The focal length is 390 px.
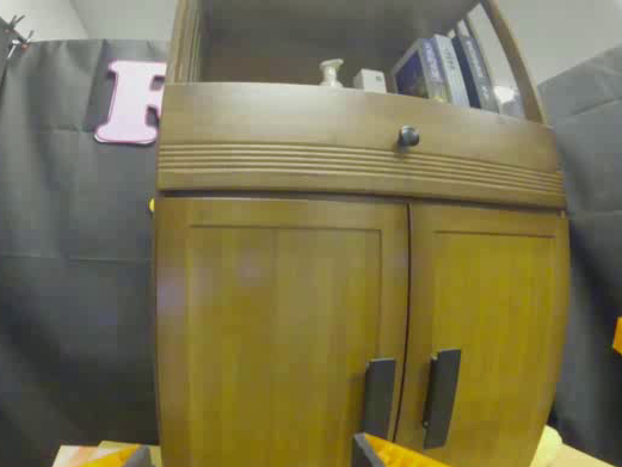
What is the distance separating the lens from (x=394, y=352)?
0.44m

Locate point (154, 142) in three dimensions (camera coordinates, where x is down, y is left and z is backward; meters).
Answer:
(-0.295, 0.423, -0.969)

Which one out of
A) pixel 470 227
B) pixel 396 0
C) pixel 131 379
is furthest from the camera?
pixel 131 379

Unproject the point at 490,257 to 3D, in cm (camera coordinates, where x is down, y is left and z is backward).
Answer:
(3.2, -25.0, -48.8)

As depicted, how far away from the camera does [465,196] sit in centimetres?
49.1

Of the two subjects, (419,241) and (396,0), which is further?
(396,0)

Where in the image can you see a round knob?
(407, 135)

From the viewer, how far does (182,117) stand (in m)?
0.42

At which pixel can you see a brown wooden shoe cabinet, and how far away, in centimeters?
(358, 174), 45.9 centimeters

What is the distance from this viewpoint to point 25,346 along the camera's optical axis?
67.6 centimetres

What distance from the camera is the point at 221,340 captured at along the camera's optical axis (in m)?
0.40

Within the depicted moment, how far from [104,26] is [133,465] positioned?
100.74 inches

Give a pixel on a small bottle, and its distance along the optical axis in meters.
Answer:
(331, 73), 0.734 meters

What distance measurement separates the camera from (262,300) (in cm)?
41.5

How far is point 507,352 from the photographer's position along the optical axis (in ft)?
1.56

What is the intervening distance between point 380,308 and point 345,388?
0.383 ft

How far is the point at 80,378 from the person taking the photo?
73.0 cm

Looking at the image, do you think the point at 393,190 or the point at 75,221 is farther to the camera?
the point at 75,221

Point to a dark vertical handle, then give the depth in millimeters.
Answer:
(377, 399), 401 millimeters

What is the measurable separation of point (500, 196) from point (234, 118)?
1.253 ft

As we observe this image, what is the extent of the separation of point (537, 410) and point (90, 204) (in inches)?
42.68
